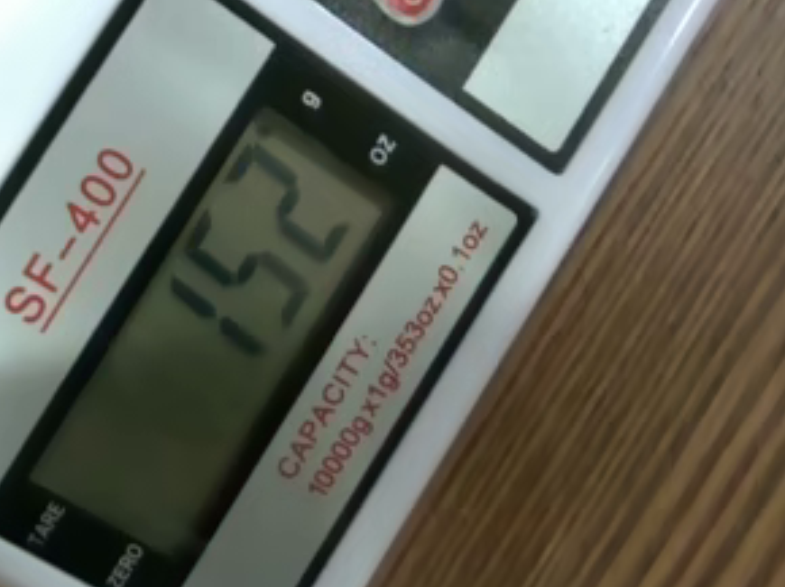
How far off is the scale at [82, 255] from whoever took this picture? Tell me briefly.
About 10.1cm.
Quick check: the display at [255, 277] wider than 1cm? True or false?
true
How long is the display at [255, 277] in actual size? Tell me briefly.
Approximately 5.1cm.
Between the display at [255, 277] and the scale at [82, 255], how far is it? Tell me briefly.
Just about 2.0cm.
